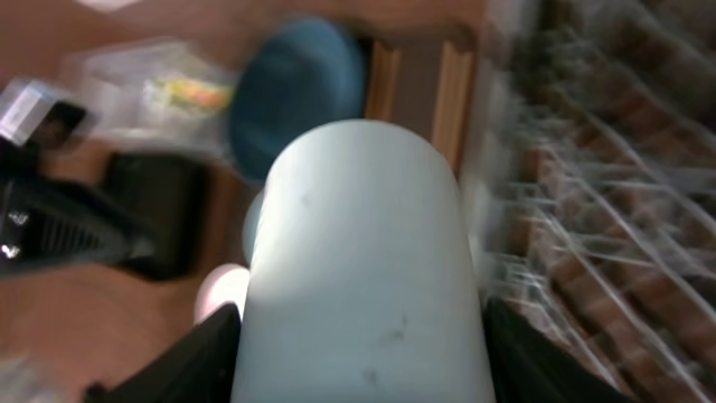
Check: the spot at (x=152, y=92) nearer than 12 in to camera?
No
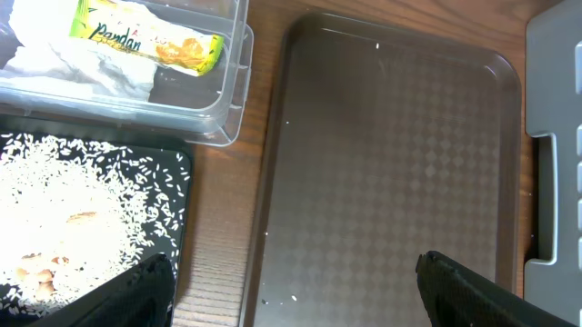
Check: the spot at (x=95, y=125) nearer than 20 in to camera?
Yes
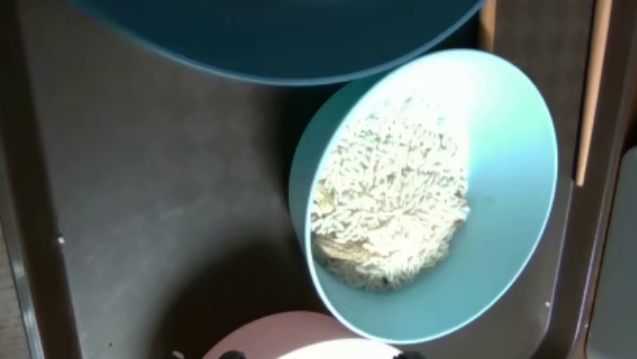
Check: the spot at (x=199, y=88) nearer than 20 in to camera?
Yes
